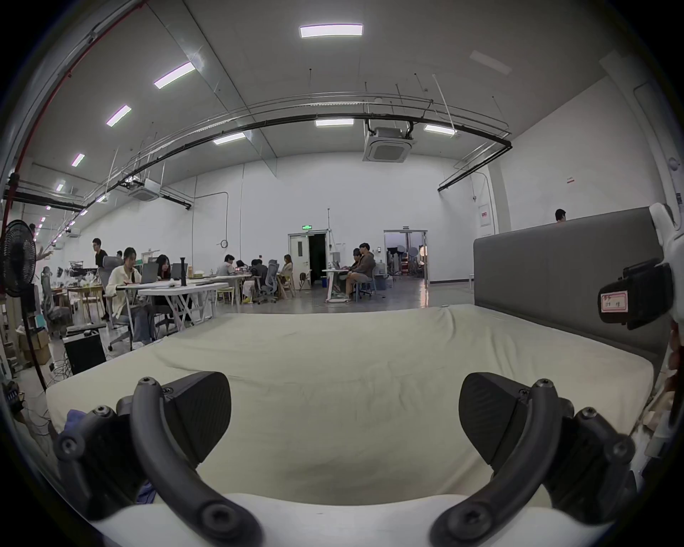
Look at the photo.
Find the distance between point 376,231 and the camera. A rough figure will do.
7.2 m
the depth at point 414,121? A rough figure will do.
3.1 m
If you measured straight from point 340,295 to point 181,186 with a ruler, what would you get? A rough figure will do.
9.2 m
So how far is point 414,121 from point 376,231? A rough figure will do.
4.4 m
